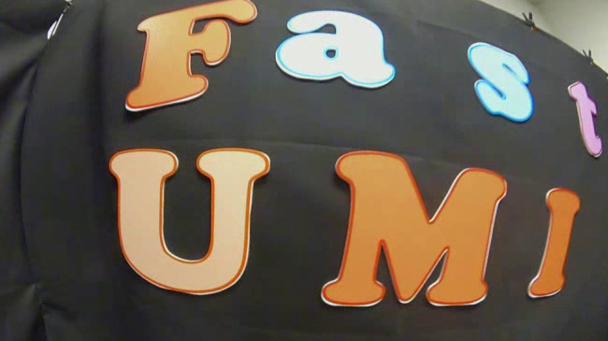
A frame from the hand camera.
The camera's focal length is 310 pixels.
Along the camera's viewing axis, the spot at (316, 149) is 51cm out.
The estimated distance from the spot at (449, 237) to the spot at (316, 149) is 30cm.
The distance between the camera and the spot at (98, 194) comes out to 57cm.
